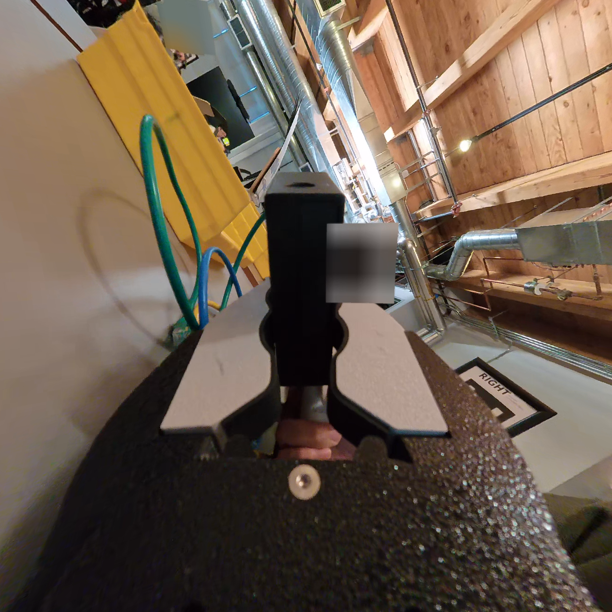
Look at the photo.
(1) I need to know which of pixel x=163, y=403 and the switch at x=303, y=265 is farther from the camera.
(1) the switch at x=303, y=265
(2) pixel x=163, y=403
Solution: (1)
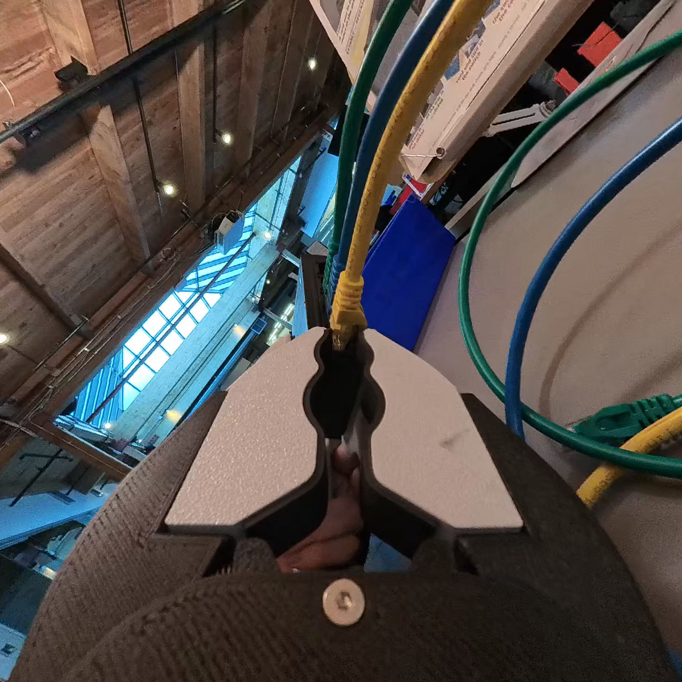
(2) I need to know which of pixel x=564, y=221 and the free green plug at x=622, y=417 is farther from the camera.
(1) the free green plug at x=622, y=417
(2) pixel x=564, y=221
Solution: (2)
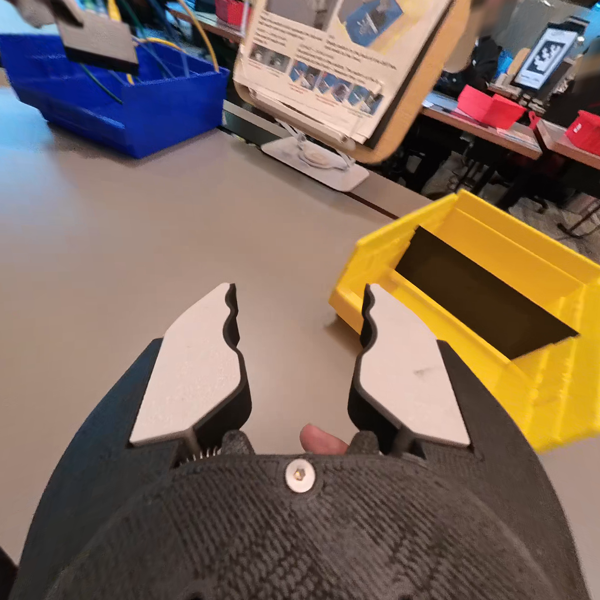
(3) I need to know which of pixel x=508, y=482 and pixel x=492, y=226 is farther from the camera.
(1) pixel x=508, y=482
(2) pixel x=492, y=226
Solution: (2)
